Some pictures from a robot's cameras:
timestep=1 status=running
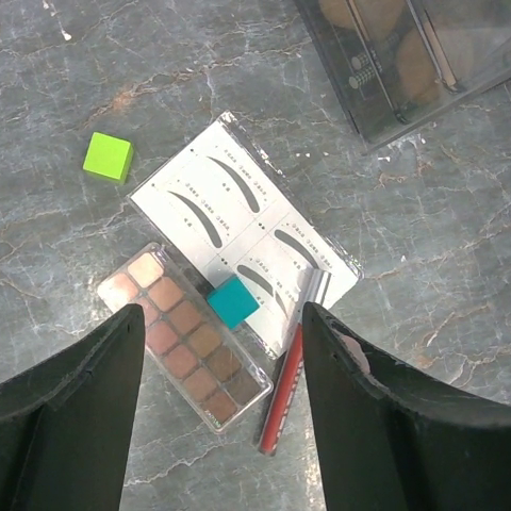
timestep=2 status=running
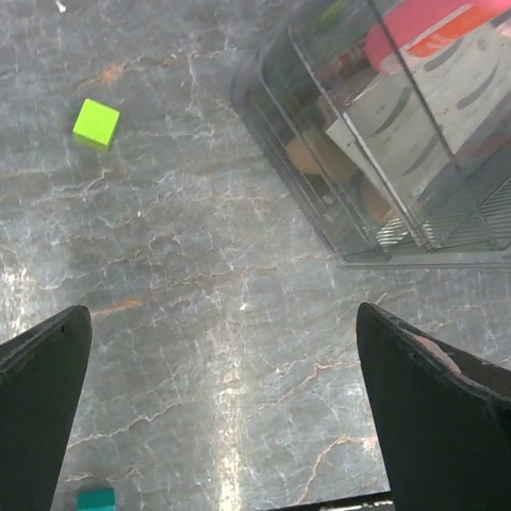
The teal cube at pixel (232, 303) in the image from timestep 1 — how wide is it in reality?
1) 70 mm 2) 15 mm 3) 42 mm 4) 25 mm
4) 25 mm
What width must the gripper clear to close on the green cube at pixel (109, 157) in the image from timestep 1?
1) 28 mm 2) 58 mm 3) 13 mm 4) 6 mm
1) 28 mm
